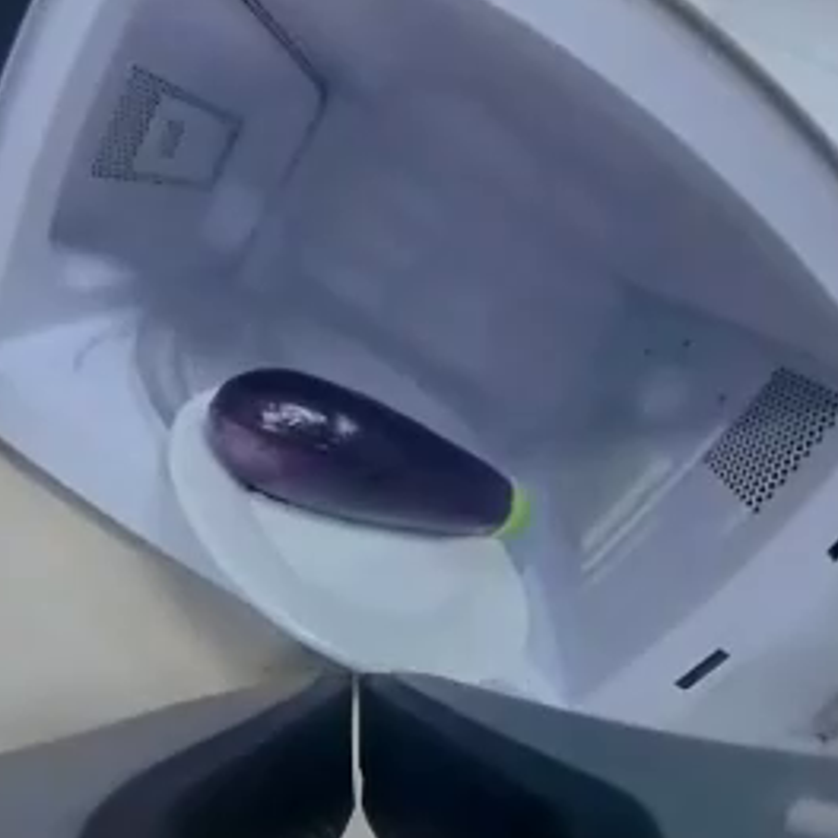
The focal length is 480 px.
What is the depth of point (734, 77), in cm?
8.4
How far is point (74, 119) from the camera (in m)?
0.127
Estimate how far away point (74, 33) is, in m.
0.106
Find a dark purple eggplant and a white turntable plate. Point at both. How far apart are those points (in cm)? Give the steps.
Dark purple eggplant: at (363, 455), depth ~ 15.6 cm
White turntable plate: at (369, 588), depth ~ 14.7 cm
Offset in the image plane ~ 4.2 cm
Depth offset = 15.6 - 14.7 = 0.9 cm
Distance = sqrt(offset in the image plane**2 + depth offset**2) = sqrt(4.2**2 + 0.9**2) = 4.3 cm
